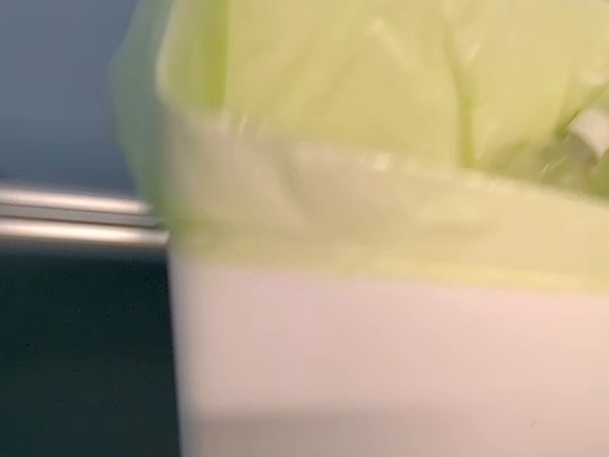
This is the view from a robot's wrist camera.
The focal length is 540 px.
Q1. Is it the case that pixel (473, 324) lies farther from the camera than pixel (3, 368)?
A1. no

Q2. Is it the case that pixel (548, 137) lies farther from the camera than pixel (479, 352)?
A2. yes

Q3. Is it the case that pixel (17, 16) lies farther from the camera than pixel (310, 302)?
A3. yes

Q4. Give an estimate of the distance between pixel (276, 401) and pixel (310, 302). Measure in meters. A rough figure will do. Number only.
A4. 0.05

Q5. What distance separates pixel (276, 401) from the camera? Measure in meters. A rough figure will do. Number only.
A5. 0.21

